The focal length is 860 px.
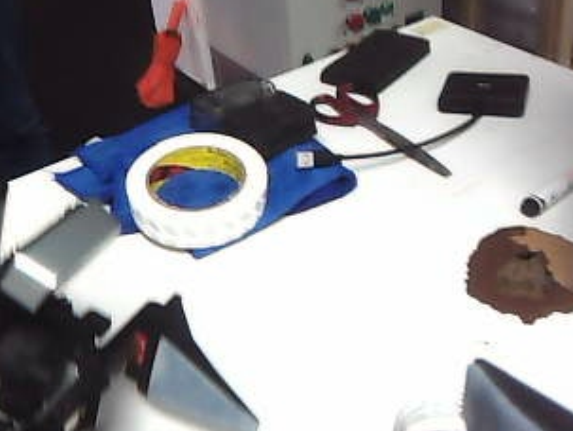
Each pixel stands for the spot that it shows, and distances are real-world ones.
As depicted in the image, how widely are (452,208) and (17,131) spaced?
3.607 ft

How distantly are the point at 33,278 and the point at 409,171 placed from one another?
17.19 inches

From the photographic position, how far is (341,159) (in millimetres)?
746

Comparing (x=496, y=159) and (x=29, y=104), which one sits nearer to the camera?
(x=496, y=159)

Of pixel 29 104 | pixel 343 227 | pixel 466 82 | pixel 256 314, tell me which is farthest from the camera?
pixel 29 104

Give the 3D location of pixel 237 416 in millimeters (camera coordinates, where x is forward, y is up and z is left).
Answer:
(507, -116, 29)

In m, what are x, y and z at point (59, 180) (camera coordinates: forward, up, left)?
(0.790, 0.032, 0.212)

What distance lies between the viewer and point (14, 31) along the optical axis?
148.7 centimetres

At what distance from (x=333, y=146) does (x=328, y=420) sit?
32.0cm

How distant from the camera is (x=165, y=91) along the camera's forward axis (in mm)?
2655

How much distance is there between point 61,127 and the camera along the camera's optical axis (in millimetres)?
2565

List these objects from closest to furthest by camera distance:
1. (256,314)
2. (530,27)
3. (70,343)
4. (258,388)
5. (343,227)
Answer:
1. (70,343)
2. (258,388)
3. (256,314)
4. (343,227)
5. (530,27)

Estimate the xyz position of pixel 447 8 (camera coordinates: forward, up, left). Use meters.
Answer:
(2.716, 0.642, -0.494)

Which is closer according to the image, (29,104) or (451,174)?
(451,174)

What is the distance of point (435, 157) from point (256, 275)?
212 mm

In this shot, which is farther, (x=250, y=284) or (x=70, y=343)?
(x=250, y=284)

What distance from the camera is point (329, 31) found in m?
2.37

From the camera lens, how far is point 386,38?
0.96 m

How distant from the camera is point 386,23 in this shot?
8.208 feet

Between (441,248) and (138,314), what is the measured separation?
0.28m

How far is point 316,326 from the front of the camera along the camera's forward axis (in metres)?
0.62

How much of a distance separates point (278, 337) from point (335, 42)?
188.6 centimetres

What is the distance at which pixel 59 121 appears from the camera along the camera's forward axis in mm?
2597
